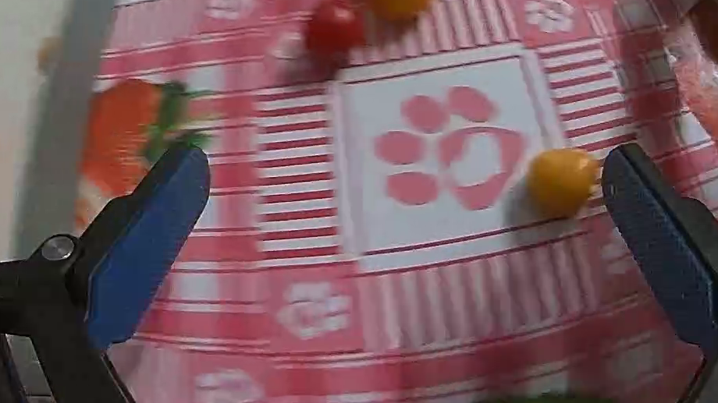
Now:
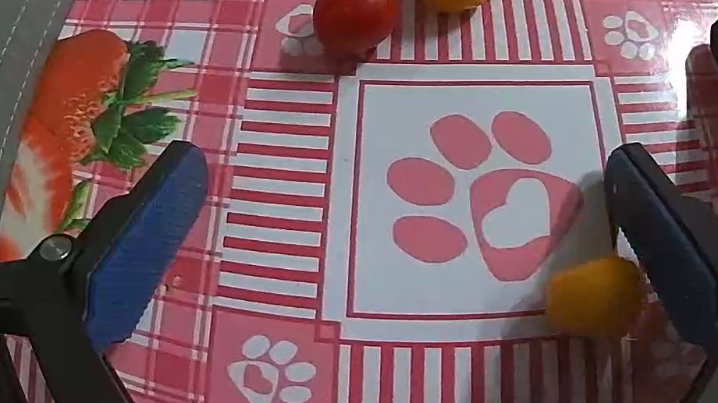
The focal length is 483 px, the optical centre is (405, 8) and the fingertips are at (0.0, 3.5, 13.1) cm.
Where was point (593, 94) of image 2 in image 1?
[522, 64]
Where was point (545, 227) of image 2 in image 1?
[499, 166]
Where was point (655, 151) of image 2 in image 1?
[580, 99]
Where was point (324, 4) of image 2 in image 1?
[306, 29]
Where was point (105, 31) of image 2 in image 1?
[135, 79]
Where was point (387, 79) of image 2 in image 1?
[363, 78]
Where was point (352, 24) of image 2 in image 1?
[330, 42]
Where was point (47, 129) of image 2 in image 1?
[102, 164]
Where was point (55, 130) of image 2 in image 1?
[110, 163]
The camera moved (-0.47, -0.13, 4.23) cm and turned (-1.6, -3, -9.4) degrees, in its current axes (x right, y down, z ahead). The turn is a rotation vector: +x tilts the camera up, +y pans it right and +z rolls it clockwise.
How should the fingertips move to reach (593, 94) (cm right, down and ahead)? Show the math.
In image 1: (522, 64)
Lens distortion: too large to triangulate
Depth ~ 12.7 cm
Right of the camera ~ 5.3 cm
Down from the camera ~ 2.4 cm
Offset = (right, down, depth) - fingertips = (5.3, 2.4, 12.7) - (0.0, 3.5, 13.1) = (5.3, -1.1, -0.4) cm
Would the fingertips close on that exact spot? no
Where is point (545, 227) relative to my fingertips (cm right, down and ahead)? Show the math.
In image 1: (499, 166)
Lens distortion: too large to triangulate
Depth ~ 10.5 cm
Right of the camera ~ 3.4 cm
Down from the camera ~ 5.3 cm
Offset = (right, down, depth) - fingertips = (3.4, 5.3, 10.5) - (0.0, 3.5, 13.1) = (3.4, 1.8, -2.6) cm
Would the fingertips close on that exact spot? maybe
